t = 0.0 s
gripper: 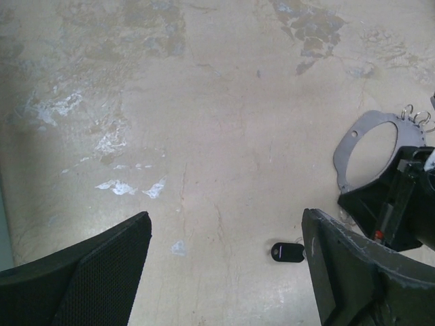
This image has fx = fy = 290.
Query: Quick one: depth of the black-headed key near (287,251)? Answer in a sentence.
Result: From the look of it, the black-headed key near (287,251) is 33.0 cm from the camera.
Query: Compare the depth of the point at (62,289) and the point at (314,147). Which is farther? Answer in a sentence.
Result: Seen from the camera, of the point at (62,289) and the point at (314,147) the further one is the point at (314,147).
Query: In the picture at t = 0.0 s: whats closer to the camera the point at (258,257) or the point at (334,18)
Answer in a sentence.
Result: Checking the point at (258,257) against the point at (334,18), the one with less depth is the point at (258,257).
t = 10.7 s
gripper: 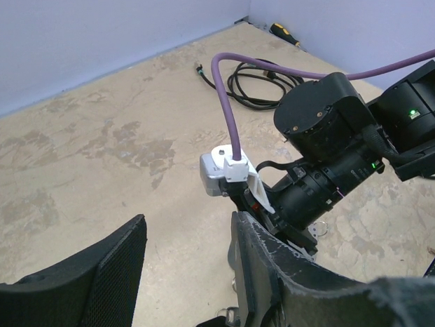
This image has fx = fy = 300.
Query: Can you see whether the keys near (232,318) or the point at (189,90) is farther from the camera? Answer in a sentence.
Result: Of the keys near (232,318) and the point at (189,90), the one sitting further away is the point at (189,90).
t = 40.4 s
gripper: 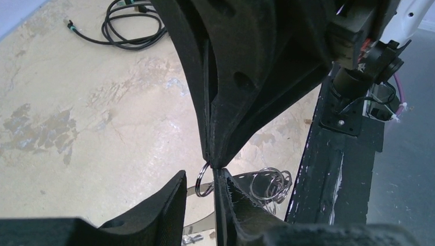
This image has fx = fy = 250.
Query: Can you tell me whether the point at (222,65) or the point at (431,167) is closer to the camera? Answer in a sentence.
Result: Of the point at (222,65) and the point at (431,167), nearest the camera position is the point at (222,65).
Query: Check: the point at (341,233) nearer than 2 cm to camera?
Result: no
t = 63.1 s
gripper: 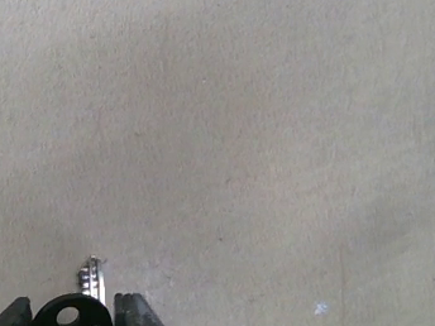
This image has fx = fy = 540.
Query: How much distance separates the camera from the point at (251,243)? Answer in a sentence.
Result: From where the picture was taken, the point at (251,243) is about 19.0 cm away.
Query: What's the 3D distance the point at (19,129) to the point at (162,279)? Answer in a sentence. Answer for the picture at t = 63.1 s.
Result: From the point at (19,129) to the point at (162,279) it is 6.6 cm.
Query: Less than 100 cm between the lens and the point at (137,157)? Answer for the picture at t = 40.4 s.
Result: yes
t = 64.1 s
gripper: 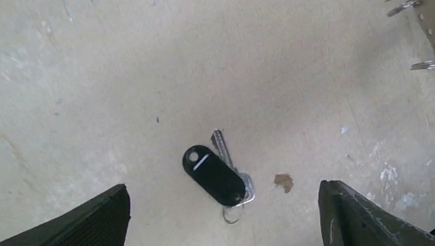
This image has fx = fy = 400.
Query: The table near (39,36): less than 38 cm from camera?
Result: yes
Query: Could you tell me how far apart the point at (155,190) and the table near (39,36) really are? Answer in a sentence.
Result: The vector from the point at (155,190) to the table near (39,36) has a length of 12.4 cm.
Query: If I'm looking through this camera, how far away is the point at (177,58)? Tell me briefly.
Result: The depth of the point at (177,58) is 26.4 cm.
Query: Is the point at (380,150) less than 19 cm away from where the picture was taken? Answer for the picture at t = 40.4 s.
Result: no
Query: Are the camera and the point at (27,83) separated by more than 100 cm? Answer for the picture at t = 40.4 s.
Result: no
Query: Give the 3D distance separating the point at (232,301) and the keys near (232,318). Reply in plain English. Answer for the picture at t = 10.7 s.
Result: Straight-line distance, the point at (232,301) to the keys near (232,318): 2.1 cm.
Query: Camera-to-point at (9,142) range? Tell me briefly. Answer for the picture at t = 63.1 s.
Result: The point at (9,142) is at a depth of 15.3 cm.
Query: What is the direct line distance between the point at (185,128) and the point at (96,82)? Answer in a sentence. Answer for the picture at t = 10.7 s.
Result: The real-world distance between the point at (185,128) and the point at (96,82) is approximately 25.5 cm.
